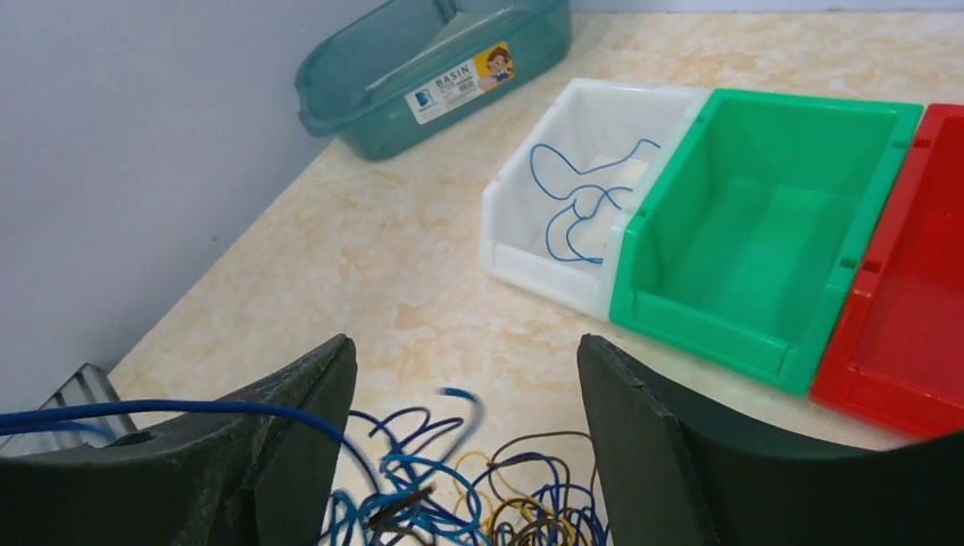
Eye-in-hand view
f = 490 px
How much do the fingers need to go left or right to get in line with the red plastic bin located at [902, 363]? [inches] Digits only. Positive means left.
-9.7
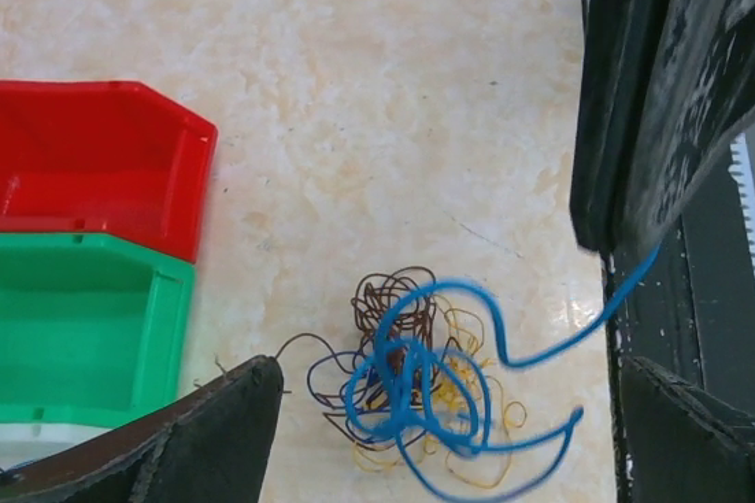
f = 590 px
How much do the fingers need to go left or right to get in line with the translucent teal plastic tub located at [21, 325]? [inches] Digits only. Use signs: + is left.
12.5
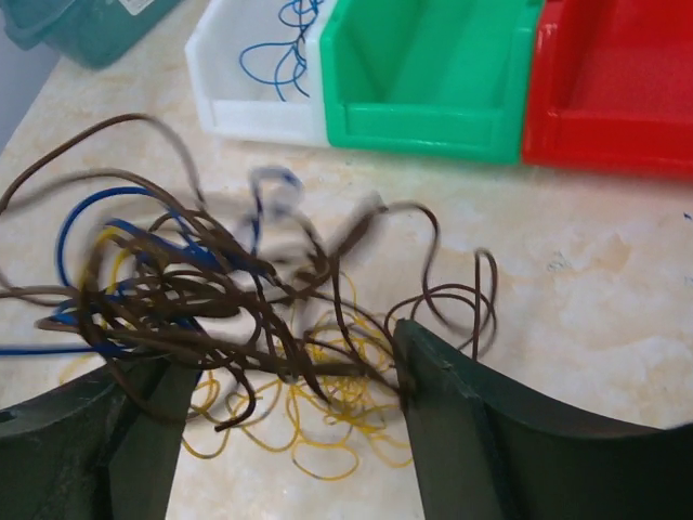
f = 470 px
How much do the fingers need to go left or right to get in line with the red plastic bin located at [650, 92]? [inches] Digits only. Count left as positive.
-7.6
